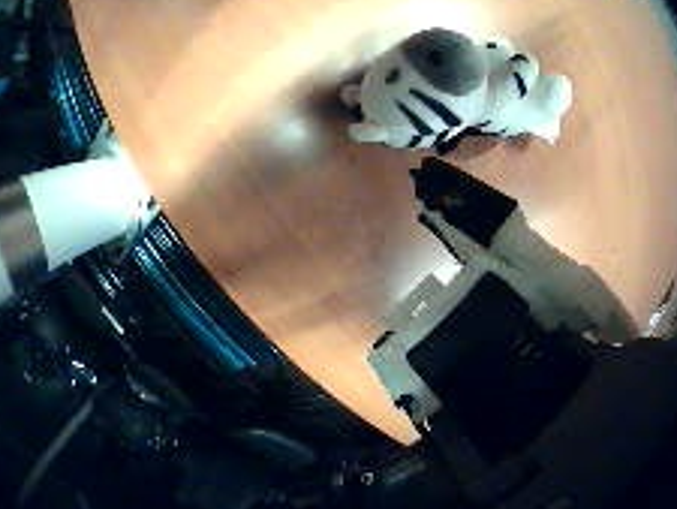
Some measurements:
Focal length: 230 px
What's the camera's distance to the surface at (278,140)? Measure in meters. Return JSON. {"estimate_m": 0.135}
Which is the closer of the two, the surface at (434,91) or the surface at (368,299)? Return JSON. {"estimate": "surface at (434,91)"}
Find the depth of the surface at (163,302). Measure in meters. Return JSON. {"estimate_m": 0.276}
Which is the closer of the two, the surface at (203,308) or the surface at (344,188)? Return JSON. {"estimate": "surface at (344,188)"}
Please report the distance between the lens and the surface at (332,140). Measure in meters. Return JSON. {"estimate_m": 0.133}
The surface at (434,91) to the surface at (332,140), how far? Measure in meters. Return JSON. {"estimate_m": 0.074}
